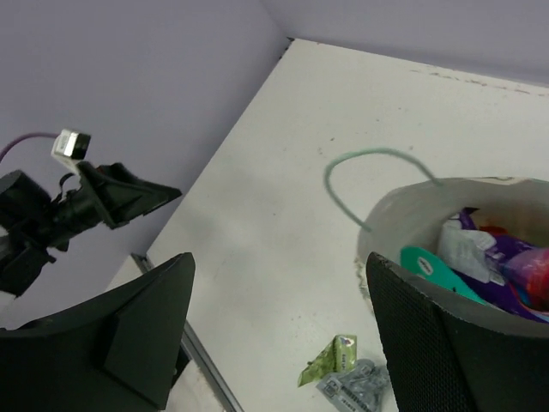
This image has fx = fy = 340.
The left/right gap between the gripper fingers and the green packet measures 3 inches right.
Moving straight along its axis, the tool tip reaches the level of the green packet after 3 inches.
